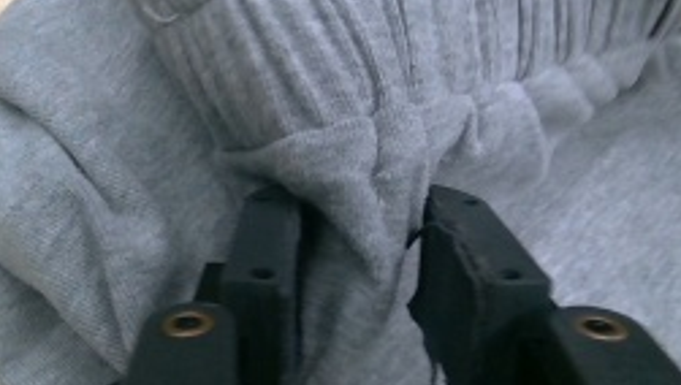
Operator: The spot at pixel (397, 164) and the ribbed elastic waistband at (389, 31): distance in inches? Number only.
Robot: 0.9
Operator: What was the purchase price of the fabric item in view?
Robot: The photo cannot show that.
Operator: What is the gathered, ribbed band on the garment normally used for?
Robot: Holding the garment in place.
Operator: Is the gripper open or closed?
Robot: Open, with fabric between its fingers.
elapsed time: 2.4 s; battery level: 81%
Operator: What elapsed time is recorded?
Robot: The recorded elapsed time is 2.4 s.
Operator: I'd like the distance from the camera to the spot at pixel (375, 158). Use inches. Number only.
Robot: 3.6
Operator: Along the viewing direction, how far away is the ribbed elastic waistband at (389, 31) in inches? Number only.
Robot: 3.8
